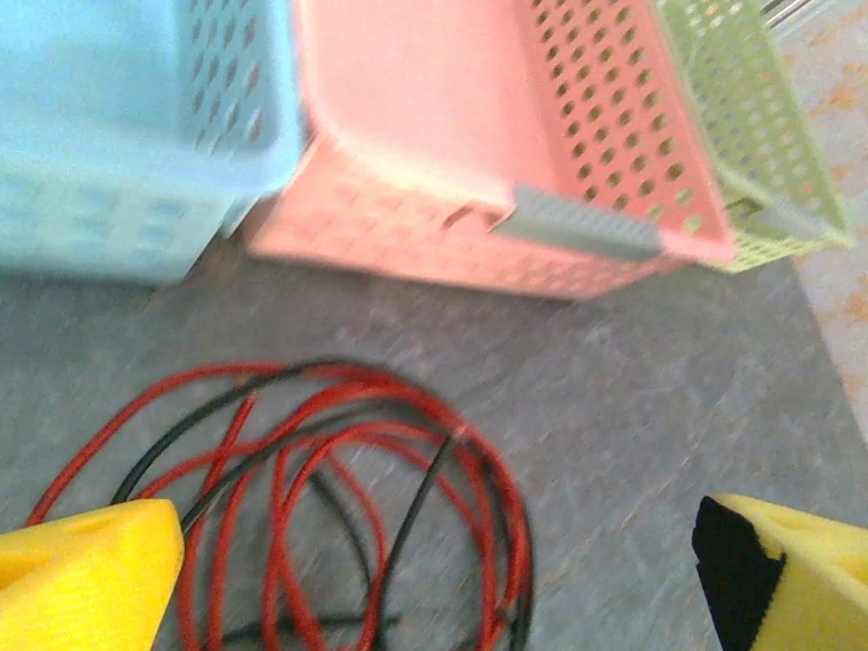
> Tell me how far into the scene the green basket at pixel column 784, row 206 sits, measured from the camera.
30.1 cm.
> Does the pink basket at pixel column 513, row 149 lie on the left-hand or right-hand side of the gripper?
Right.
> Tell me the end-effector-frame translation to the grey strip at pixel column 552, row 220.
Right by 3.6 cm; up by 2.9 cm; forward by 9.6 cm.
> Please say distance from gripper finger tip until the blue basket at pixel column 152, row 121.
17.5 cm.
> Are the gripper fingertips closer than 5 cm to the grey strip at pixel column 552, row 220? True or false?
False.
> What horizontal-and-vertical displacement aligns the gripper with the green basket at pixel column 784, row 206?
Right by 19.9 cm; up by 0.2 cm.
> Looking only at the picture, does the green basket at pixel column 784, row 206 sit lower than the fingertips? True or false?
False.
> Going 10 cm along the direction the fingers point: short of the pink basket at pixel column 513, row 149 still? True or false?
True.
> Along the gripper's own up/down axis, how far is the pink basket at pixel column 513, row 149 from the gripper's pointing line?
Up by 3.0 cm.
